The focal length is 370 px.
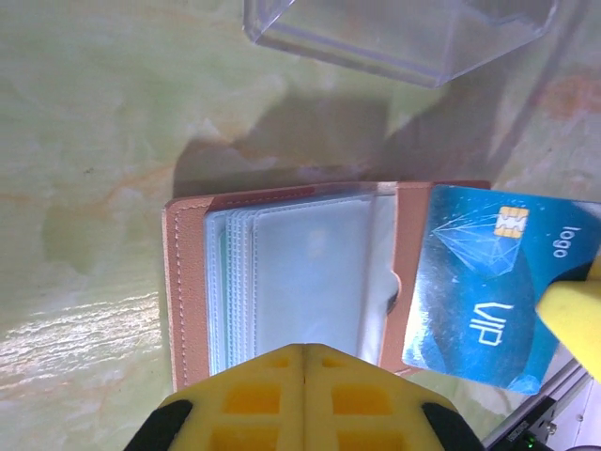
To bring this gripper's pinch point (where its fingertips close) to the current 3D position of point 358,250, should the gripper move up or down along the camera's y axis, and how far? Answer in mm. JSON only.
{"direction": "up", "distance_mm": 19}

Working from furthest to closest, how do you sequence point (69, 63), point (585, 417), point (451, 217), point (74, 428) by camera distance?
point (585, 417) → point (451, 217) → point (74, 428) → point (69, 63)

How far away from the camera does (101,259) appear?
0.351 feet

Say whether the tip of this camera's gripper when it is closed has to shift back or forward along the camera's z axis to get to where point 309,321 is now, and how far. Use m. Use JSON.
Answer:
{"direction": "forward", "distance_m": 0.048}

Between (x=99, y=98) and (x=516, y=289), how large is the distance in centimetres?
15.3

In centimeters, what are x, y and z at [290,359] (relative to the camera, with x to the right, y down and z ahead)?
(-0.2, 3.0, 8.1)

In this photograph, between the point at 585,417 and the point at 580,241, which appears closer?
the point at 580,241

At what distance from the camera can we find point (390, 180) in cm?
17.6

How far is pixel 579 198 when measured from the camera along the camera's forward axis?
0.350 meters

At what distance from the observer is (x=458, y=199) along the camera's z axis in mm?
147

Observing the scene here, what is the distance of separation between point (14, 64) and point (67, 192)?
0.104 ft

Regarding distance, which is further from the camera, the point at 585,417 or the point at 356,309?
the point at 585,417

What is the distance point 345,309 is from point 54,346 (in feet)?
0.335

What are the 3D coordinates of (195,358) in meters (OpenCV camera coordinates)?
(-0.036, 0.046, 0.126)

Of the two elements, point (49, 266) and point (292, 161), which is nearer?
point (49, 266)

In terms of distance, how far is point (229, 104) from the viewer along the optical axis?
0.119 meters

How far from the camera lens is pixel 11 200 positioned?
91 millimetres

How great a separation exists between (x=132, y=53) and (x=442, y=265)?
136 millimetres

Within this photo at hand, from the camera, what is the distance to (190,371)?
0.414 ft

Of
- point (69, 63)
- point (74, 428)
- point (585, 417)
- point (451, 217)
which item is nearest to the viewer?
point (69, 63)

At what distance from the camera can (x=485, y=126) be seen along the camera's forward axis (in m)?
0.216

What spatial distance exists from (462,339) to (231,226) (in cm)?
11.0

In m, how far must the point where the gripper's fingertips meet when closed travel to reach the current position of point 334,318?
0.058

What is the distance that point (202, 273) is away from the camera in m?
0.119

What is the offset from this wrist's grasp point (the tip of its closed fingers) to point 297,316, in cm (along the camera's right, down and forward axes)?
(-0.2, 0.4, 4.4)

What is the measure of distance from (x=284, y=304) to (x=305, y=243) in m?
0.024

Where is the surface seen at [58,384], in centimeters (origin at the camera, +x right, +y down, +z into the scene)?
(-7.1, 4.7, 10.8)
